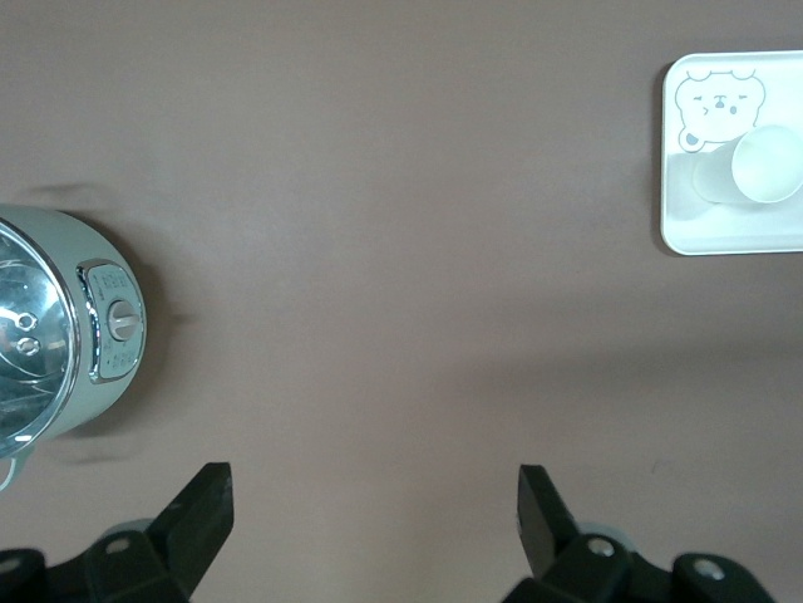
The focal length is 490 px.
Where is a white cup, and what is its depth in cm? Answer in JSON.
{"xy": [757, 168], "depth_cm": 48.9}
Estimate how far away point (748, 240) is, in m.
0.56
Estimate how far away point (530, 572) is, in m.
0.60
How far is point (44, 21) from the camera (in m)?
0.53
